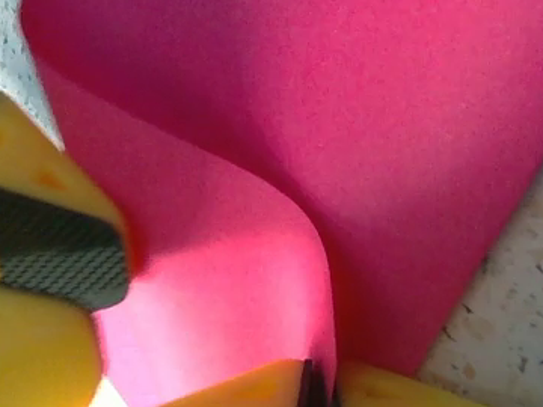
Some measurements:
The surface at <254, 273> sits ten centimetres from the camera.
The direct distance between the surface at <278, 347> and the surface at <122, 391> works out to six centimetres.
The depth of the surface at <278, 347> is ten centimetres.
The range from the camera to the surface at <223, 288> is eleven centimetres.
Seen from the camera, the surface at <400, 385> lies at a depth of eight centimetres.
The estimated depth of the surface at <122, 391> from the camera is fifteen centimetres.
